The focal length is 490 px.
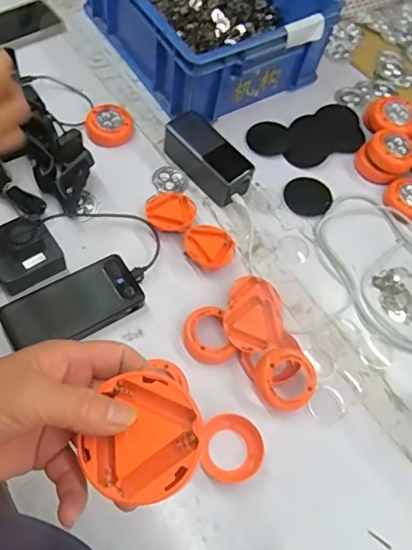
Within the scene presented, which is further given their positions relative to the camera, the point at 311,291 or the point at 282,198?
the point at 282,198

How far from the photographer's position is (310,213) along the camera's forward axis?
2.264 feet

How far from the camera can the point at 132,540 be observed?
467mm

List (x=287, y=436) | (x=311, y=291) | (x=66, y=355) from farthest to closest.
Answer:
1. (x=311, y=291)
2. (x=287, y=436)
3. (x=66, y=355)

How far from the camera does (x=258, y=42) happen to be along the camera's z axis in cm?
66.7

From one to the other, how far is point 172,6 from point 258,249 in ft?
1.317

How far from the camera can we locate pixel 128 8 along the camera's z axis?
0.797m

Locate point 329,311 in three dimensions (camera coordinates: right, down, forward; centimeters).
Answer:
(14.9, 4.4, 61.5)

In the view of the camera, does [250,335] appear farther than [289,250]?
No

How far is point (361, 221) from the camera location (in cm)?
69.4

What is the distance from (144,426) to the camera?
0.258m

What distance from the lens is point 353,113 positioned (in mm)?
786

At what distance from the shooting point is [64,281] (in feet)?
1.875

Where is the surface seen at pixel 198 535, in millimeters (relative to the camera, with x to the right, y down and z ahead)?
(-8, 256, 479)

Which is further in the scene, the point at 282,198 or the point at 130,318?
the point at 282,198

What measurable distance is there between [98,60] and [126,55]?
81mm

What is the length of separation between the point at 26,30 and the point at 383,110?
573 mm

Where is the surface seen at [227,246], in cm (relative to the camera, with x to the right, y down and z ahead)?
(2.6, -3.5, 63.1)

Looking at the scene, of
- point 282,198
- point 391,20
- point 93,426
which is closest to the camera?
point 93,426

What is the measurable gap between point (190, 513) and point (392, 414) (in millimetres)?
249

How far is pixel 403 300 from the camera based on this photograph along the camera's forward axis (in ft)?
2.101

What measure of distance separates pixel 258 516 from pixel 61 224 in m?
0.402

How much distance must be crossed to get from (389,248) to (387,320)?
0.111 m
